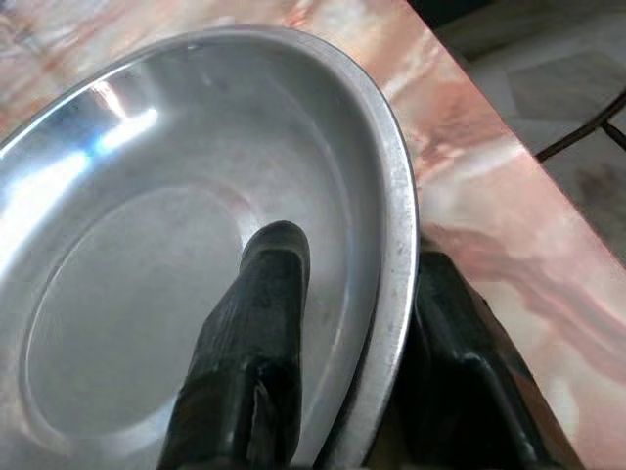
The depth of the surface at column 232, row 191 is 15 cm.
Comparing how far the surface at column 354, row 221 and the surface at column 56, row 260 are from the camera, the nearer is the surface at column 354, row 221.
The surface at column 290, row 15 and the surface at column 56, row 260 are 17 cm apart.
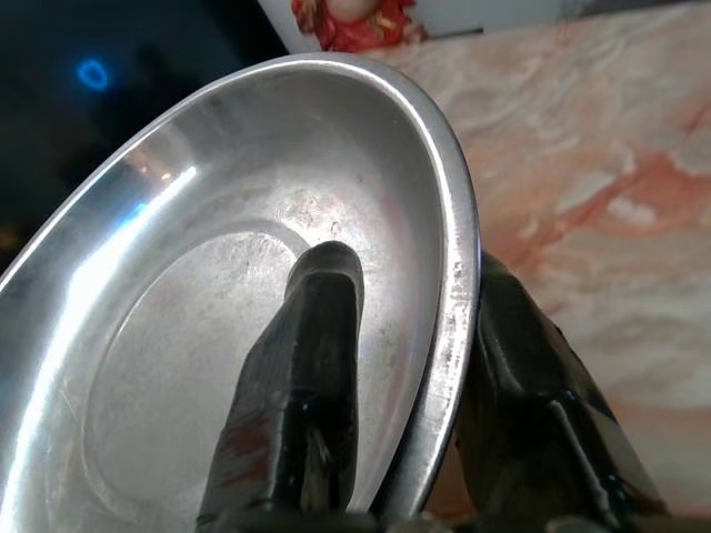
The depth of the surface at column 194, row 183 is 19 cm.
Comparing how far the surface at column 448, row 248 and the surface at column 627, row 234 are from the camera, the nearer is the surface at column 448, row 248.
The surface at column 627, row 234 and the surface at column 622, row 26 are 23 cm apart.
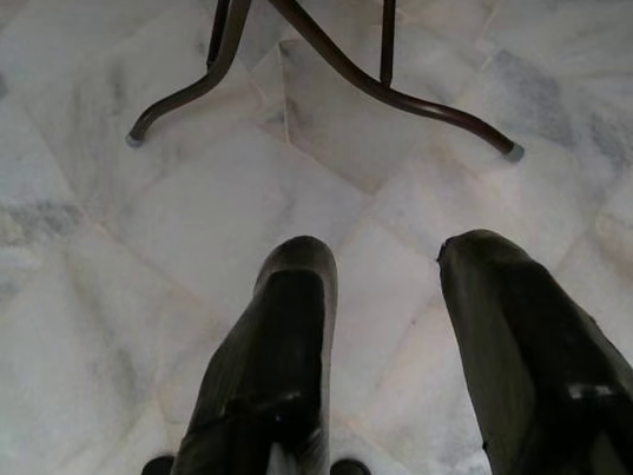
The depth of the surface at column 266, row 158 is 81 cm.
The surface at column 598, row 184 and the surface at column 287, row 222 are 48 cm apart.
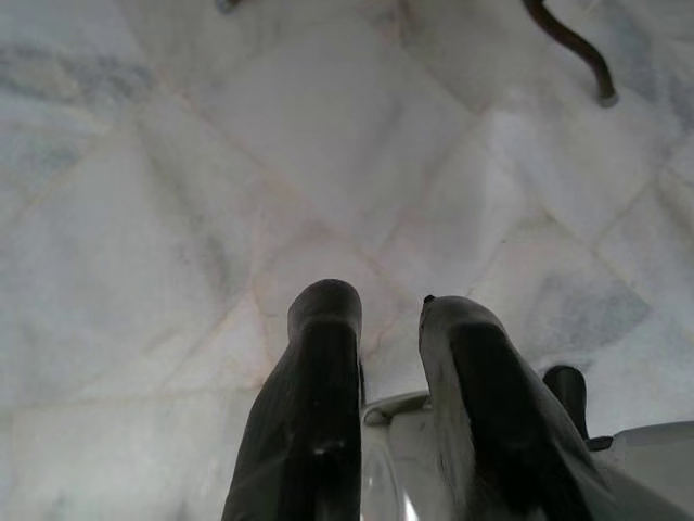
The depth of the surface at column 7, row 305 is 62 cm.
The surface at column 354, row 271 and the surface at column 73, row 332 are 41 cm apart.
